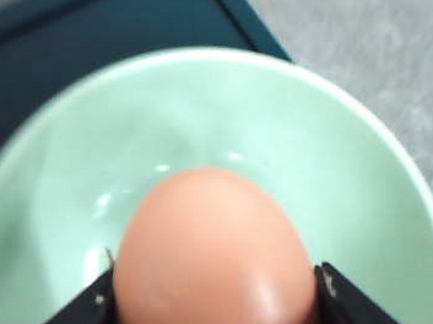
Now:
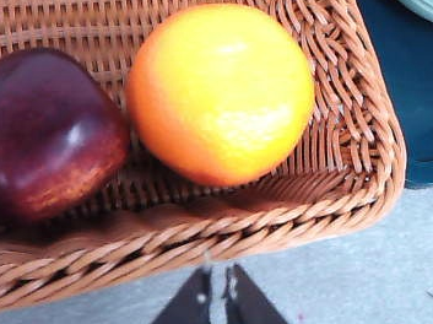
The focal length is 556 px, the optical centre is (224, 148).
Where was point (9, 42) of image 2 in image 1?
out of view
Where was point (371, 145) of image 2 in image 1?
out of view
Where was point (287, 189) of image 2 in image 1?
out of view
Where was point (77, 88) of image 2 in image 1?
out of view
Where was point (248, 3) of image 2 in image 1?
out of view
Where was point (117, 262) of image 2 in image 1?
out of view
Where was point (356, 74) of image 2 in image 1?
out of view
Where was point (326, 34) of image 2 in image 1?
out of view
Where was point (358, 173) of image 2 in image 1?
out of view
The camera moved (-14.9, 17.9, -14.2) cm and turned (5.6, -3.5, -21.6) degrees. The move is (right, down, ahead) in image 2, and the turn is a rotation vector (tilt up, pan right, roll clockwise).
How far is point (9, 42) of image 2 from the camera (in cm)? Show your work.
In image 1: out of view, so can't triangulate
Estimated depth ≈ 25.9 cm
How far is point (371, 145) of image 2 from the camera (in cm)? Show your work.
In image 1: out of view, so can't triangulate
Estimated depth ≈ 22.9 cm
